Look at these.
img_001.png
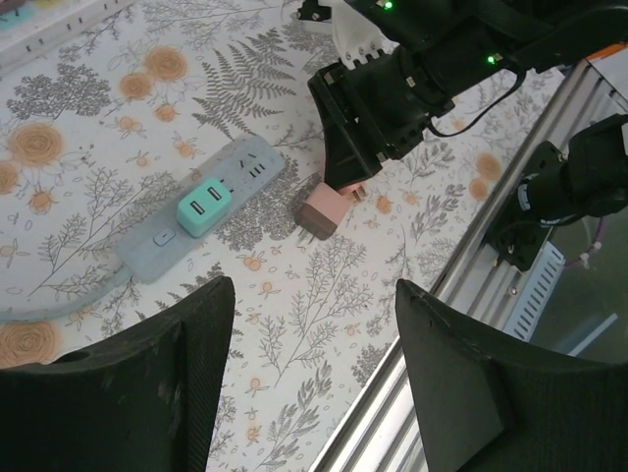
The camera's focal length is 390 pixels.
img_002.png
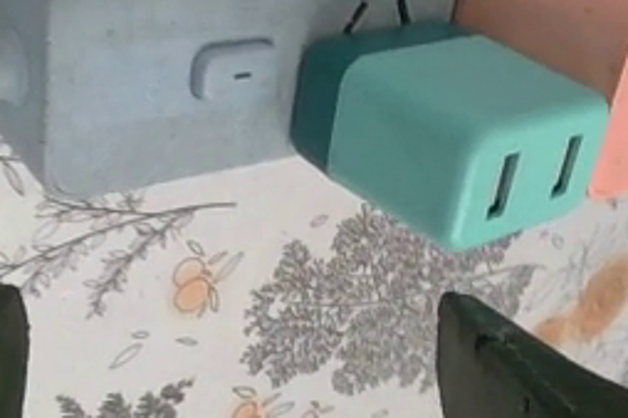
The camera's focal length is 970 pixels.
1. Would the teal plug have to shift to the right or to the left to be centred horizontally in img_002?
Left.
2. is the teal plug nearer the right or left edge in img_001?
Left.
